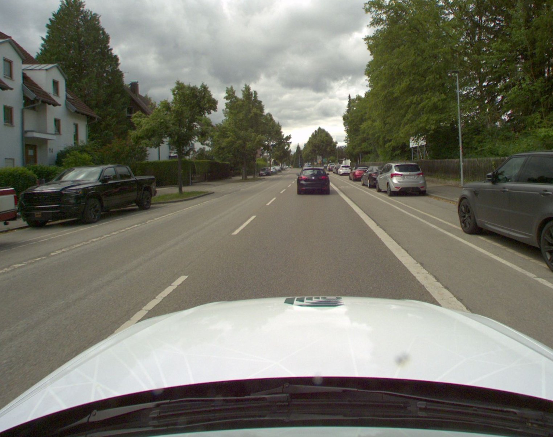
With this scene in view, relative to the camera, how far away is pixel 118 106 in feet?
109

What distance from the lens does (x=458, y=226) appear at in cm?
814

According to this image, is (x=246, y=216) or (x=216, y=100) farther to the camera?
(x=216, y=100)

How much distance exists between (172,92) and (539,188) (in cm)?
1919

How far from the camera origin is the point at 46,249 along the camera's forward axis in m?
8.23

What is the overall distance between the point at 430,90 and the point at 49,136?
79.7ft

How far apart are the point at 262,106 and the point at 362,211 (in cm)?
3234

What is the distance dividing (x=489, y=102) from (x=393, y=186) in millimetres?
7520

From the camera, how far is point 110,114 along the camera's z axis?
3248cm

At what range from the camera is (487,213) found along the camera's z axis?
649 centimetres

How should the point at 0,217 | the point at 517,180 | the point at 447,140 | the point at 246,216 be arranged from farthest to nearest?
the point at 447,140
the point at 246,216
the point at 0,217
the point at 517,180

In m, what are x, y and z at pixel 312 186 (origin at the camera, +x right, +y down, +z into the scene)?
(1.85, -1.60, 17.50)

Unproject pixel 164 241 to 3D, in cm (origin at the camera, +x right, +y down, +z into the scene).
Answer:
(-235, 45, 800)

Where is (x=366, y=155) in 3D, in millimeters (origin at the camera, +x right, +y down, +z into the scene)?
(14119, -9586, 53042)

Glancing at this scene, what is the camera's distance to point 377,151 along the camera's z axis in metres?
44.7

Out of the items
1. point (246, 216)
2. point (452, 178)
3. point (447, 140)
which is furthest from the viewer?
point (447, 140)

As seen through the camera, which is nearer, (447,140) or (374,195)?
(374,195)

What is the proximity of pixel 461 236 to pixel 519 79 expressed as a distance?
14625 millimetres

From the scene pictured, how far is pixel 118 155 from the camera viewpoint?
72.6 ft

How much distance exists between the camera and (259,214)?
11383mm

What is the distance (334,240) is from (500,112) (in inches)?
552

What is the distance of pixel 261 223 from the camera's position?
949cm
